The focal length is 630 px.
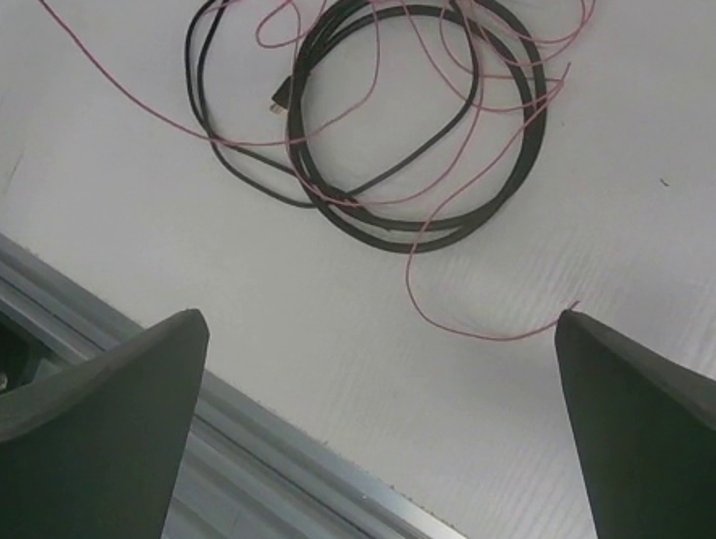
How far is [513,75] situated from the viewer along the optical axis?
32.8 centimetres

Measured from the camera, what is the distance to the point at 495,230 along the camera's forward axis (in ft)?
1.082

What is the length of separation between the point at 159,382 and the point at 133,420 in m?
0.013

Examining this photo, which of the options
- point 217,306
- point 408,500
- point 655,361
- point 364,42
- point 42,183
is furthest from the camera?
point 42,183

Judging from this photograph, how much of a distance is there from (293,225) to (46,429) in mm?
298

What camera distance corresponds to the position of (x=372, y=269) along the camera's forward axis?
1.163ft

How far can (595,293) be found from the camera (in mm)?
307

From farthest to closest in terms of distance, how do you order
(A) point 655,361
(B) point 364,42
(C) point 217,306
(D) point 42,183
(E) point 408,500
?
(D) point 42,183 > (C) point 217,306 > (B) point 364,42 > (E) point 408,500 > (A) point 655,361

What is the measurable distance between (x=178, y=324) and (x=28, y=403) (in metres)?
0.046

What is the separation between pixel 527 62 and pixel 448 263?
11.5cm

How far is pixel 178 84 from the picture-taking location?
422mm

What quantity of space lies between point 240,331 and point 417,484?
13.8cm

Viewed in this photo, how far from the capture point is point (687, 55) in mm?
300

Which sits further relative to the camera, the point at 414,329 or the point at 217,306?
the point at 217,306

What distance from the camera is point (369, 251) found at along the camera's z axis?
0.356m

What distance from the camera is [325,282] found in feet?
1.199

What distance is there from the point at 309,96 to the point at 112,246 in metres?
0.171

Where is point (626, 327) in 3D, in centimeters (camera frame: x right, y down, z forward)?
(13.0, 2.8, 30.0)

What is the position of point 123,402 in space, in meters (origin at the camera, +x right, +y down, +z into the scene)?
(-0.039, 0.022, 0.107)

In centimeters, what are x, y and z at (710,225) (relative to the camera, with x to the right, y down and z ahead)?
(16.7, -2.1, 29.0)

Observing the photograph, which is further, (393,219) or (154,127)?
(154,127)

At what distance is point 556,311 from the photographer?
314 millimetres

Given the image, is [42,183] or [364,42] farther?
[42,183]
